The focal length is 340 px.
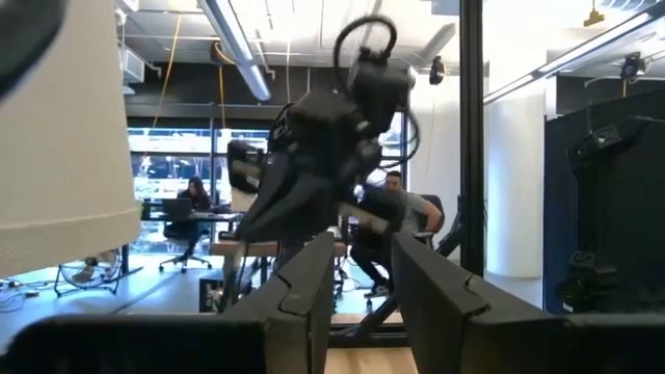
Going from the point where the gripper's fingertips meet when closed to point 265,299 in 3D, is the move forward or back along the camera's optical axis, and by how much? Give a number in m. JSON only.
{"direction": "back", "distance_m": 0.046}

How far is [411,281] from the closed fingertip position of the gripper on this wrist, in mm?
26

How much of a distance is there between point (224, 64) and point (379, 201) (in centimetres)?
516.0

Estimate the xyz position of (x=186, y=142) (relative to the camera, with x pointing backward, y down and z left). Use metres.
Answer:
(-4.670, -0.660, 2.063)

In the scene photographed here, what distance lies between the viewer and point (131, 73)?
4531 millimetres

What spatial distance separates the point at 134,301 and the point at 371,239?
148.27 inches

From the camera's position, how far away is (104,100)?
0.166 m

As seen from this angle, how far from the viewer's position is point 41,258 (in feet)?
0.413

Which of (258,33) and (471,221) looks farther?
(258,33)

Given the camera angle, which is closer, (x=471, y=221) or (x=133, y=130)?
(x=471, y=221)

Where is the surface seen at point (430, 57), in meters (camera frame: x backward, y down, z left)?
(-4.346, -1.719, -1.245)

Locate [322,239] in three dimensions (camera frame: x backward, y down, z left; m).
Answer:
(-0.098, 0.014, 0.004)

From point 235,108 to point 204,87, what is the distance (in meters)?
0.543

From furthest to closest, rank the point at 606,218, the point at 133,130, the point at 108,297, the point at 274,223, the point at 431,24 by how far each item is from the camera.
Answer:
1. the point at 133,130
2. the point at 431,24
3. the point at 108,297
4. the point at 606,218
5. the point at 274,223

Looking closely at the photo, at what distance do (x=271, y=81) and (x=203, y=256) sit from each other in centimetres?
259.1

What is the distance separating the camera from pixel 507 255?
3.780m

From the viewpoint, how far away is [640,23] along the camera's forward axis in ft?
8.551

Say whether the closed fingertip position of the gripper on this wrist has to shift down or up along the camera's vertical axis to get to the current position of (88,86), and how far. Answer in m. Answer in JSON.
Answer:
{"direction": "up", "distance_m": 0.068}

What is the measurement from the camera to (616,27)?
109.19 inches

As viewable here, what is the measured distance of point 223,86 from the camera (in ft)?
15.710

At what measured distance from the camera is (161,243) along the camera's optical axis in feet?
13.925

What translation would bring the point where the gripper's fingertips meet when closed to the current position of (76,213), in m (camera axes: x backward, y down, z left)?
(-0.034, -0.009, 0.121)

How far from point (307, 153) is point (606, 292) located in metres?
0.697

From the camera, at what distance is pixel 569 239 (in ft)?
8.027

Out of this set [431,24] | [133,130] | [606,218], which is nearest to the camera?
[606,218]

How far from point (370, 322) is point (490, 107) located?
390.8 cm

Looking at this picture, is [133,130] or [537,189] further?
[133,130]
